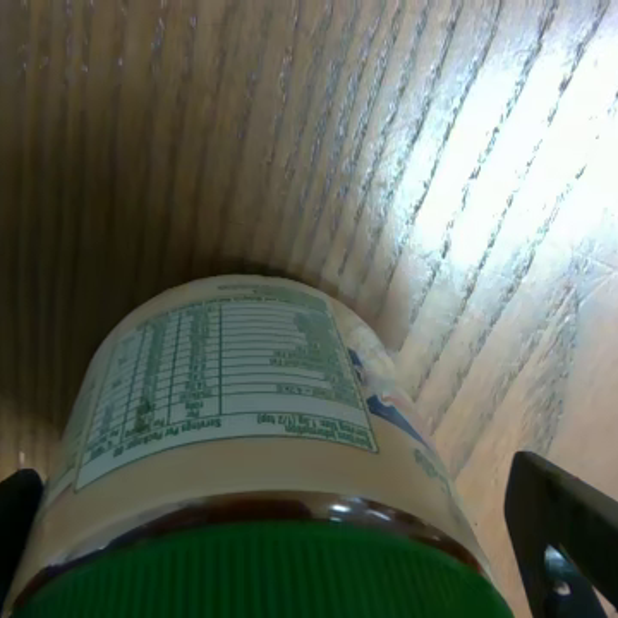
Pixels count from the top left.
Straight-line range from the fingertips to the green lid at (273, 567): 0.04 m.
